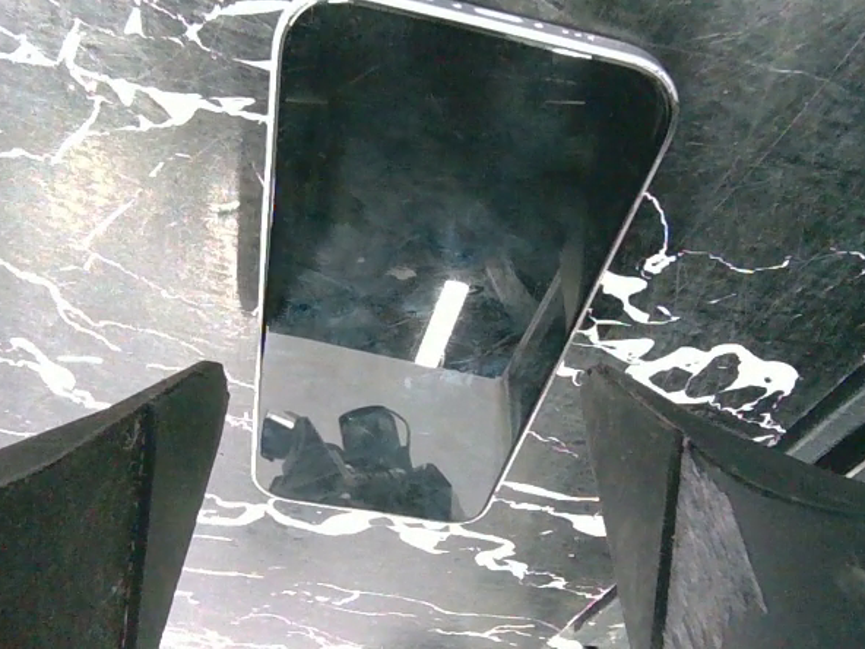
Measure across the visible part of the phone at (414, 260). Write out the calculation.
True span: about 7.3 cm
Opposite edges: (262, 223), (587, 303)
Span in pixels = sqrt((587 - 262)^2 + (303 - 223)^2) = 335 px
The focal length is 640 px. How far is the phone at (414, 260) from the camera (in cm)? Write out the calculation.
Depth = focal length * true span / span in pixels = 640 * 7.3 / 335 = 13.9 cm
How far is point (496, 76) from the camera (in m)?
0.108
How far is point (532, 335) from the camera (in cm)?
14.8
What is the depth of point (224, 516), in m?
0.222
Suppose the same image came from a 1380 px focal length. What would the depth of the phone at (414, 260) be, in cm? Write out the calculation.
Depth = focal length * true span / span in pixels = 1380 * 7.3 / 335 = 30.1 cm
